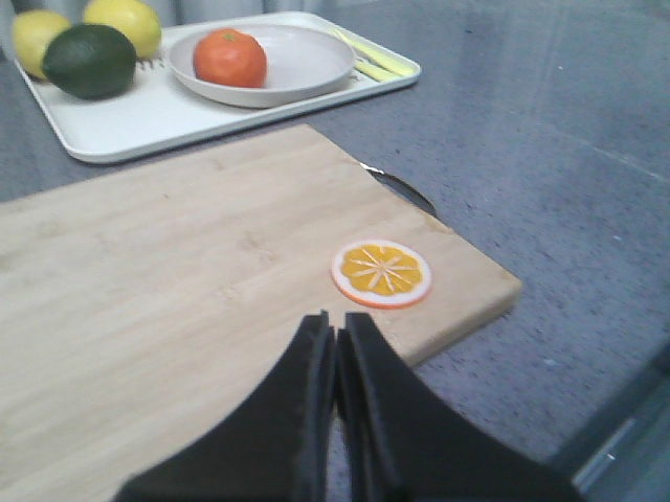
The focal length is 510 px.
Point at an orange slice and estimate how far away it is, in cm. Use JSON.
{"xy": [382, 274], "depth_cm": 29.6}
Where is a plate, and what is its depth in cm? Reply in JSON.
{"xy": [310, 63], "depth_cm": 61.0}
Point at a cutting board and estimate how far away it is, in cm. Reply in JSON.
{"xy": [159, 282], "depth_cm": 29.1}
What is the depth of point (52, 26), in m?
0.503
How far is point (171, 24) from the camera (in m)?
0.685
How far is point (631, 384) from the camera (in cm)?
26.6
